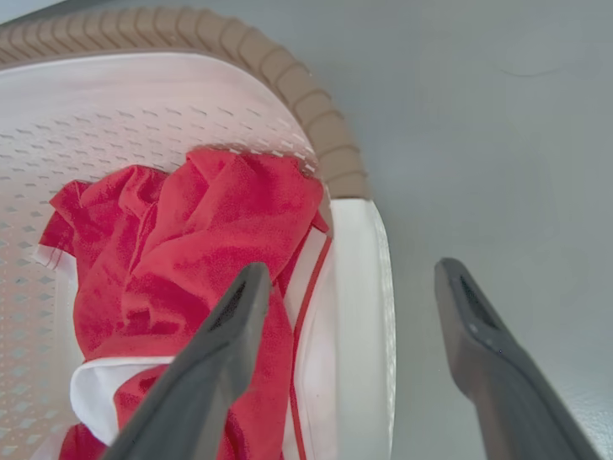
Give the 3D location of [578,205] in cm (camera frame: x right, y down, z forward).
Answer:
(14.2, -1.2, 20.2)

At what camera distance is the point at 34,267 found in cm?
28.8

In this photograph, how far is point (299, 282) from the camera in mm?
203

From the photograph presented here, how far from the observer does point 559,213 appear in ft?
0.674

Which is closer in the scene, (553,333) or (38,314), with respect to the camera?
(553,333)

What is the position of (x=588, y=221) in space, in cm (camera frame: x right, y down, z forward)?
(14.6, -0.4, 20.0)

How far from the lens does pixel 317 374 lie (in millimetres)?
220

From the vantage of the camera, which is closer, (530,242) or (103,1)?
(530,242)

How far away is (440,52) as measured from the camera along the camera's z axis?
23.0cm

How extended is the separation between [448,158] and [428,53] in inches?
2.56

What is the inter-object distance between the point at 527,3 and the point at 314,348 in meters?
0.223

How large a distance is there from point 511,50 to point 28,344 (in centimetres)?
35.6

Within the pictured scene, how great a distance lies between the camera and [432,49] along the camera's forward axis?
23.1 cm

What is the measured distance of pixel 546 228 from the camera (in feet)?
0.682

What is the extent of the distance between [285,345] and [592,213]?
0.171 m

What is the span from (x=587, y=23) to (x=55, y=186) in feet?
1.032

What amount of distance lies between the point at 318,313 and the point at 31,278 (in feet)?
0.664

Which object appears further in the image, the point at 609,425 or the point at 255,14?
the point at 255,14

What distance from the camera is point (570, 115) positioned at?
20.3 centimetres

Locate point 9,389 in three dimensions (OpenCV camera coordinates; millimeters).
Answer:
(-189, 102, 281)

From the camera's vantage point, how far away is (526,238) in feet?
0.694
